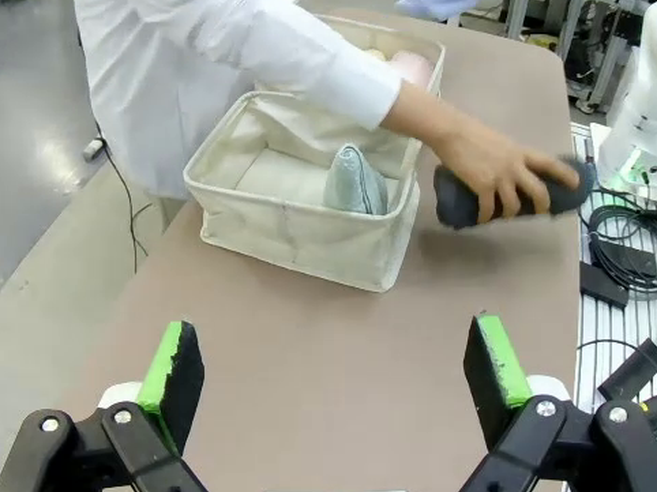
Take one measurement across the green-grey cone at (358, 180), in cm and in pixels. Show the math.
Physical span ≈ 6.7 cm
Edge pixels: (354, 212), (363, 154)
Span in pixels = √((363 − 354)² + (212 − 154)²) = 59 px
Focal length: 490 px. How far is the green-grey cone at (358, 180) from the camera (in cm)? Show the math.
Distance = focal length × physical span / span in pixels = 490 × 6.7 / 59 = 55.6 cm
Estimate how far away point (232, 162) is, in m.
0.75
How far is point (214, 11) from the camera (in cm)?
49.4
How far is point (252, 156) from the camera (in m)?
0.79
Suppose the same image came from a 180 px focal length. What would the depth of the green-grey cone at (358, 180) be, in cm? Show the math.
Distance = focal length × physical span / span in pixels = 180 × 6.7 / 59 = 20.4 cm
